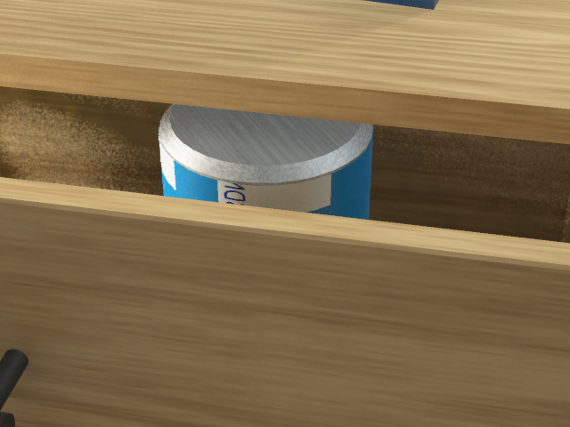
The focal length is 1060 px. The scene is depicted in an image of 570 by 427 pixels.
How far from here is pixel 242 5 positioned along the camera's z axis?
1.237ft

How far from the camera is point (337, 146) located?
34.8 centimetres

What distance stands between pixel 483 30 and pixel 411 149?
0.358 feet

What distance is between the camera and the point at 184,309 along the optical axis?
0.311 meters

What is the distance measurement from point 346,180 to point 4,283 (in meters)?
0.113

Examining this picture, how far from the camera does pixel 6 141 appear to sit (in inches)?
19.92

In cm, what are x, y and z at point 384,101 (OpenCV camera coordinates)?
(3.1, -3.4, 32.7)

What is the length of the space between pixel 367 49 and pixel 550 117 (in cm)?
6.6

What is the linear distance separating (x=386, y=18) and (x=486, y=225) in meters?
0.142

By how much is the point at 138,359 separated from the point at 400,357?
8.1 centimetres

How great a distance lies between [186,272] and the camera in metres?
0.303

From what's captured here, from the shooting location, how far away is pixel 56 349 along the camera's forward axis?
0.331 metres

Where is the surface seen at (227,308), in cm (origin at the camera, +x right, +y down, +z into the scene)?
(-1.7, 2.7, 30.7)

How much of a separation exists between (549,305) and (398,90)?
0.274 feet

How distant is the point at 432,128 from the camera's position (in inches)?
12.93

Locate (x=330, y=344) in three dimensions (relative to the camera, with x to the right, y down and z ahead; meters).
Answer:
(0.013, 0.038, 0.307)

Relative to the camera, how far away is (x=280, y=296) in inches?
11.83

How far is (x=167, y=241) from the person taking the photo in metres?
0.298
